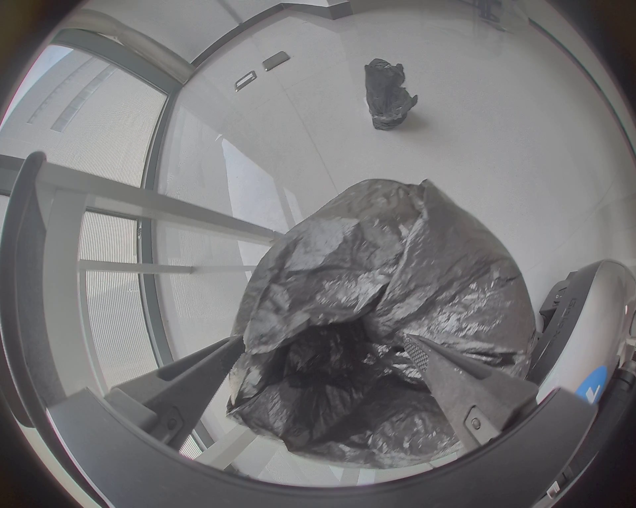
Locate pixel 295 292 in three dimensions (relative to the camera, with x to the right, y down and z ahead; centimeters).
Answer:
(-1.4, 2.5, 10.8)

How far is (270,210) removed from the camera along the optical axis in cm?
41.7

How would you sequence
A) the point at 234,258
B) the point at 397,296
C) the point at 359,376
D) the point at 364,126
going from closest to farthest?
the point at 397,296 < the point at 359,376 < the point at 364,126 < the point at 234,258

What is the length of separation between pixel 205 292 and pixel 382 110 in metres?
0.660

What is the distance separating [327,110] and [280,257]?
48.2 cm

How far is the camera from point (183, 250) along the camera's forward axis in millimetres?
540

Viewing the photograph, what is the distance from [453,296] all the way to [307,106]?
57.6cm

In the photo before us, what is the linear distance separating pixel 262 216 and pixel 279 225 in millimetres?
59

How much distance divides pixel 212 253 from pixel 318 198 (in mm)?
363

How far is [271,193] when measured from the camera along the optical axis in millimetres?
421

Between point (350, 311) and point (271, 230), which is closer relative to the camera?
point (350, 311)

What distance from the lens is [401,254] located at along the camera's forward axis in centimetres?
9.5

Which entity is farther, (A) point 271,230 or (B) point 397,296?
(A) point 271,230

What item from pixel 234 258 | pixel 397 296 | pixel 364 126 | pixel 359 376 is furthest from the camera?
pixel 234 258

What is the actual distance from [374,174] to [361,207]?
0.286 meters

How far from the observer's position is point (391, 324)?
0.363ft

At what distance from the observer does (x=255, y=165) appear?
451 millimetres

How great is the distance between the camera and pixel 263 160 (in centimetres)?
44.1

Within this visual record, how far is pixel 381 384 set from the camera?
0.135m

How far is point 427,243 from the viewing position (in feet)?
0.295

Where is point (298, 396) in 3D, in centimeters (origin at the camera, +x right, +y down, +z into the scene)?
(-1.7, 12.4, 12.3)

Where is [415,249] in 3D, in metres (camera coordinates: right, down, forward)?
(0.057, -0.003, 0.092)

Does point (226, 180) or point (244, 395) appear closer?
point (244, 395)
